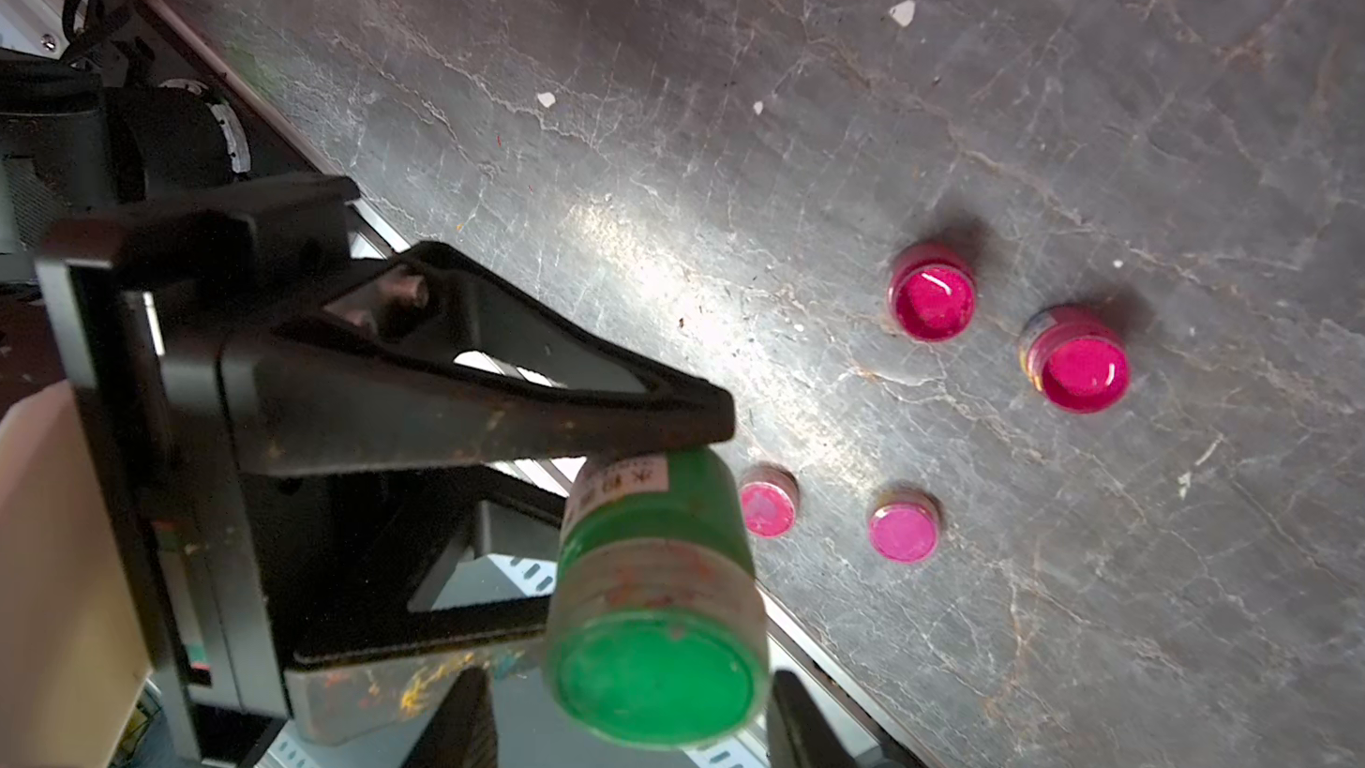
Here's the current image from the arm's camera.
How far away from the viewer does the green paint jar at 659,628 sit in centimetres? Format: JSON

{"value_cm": 8.7}

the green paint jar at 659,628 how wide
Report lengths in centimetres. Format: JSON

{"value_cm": 3.1}

